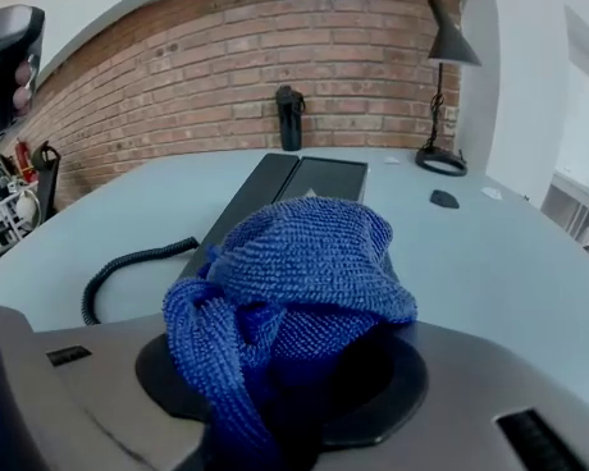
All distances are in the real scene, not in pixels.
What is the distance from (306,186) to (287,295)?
128 millimetres

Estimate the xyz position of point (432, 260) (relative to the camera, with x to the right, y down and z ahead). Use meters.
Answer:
(0.163, 0.035, 0.208)

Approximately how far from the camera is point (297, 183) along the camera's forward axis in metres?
0.181

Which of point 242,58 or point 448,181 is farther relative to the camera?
point 242,58

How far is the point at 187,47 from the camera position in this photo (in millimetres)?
444

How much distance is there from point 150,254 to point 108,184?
1.815 feet

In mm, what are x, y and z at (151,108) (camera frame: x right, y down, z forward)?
(-616, -521, 590)

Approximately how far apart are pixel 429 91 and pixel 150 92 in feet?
3.605

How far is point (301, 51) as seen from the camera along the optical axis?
0.451m

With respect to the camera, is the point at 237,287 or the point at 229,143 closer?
the point at 237,287

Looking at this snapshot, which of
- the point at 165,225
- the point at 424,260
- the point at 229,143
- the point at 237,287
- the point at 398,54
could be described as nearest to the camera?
the point at 237,287

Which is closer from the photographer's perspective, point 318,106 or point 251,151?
point 318,106

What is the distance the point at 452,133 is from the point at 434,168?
35.6cm

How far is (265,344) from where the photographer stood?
0.075 metres

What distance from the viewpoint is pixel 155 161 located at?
2.199 ft

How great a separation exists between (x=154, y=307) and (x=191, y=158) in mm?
659

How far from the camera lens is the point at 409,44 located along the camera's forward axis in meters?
0.390

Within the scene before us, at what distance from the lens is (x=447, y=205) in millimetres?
288

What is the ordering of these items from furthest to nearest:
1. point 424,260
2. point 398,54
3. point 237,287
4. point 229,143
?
point 229,143 > point 398,54 > point 424,260 > point 237,287

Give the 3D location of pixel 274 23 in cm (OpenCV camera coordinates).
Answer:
(-5.8, -67.2, 39.4)

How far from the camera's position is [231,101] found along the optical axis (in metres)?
0.572

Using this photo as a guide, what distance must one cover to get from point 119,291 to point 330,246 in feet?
0.825

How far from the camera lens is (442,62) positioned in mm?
270
